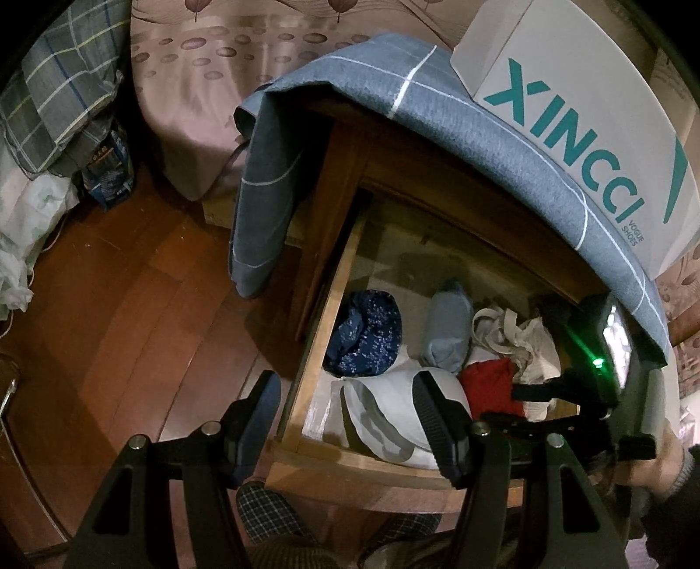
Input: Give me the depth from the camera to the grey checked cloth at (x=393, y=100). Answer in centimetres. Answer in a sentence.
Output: The camera sees the grey checked cloth at (x=393, y=100) at a depth of 7.9 cm.
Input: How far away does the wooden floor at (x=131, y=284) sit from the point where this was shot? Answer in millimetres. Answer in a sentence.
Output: The depth of the wooden floor at (x=131, y=284) is 461 mm.
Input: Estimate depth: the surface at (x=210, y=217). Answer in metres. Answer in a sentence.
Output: The range from the camera to the surface at (x=210, y=217) is 0.548 m.
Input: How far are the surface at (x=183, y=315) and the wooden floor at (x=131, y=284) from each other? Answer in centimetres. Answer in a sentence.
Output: The actual distance between the surface at (x=183, y=315) and the wooden floor at (x=131, y=284) is close to 16.4 cm.
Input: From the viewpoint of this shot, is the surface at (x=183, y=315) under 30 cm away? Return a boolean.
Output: false
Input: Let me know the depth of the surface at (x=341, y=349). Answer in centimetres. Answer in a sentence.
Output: Along the camera's viewing axis, the surface at (x=341, y=349) is 23.2 cm out.
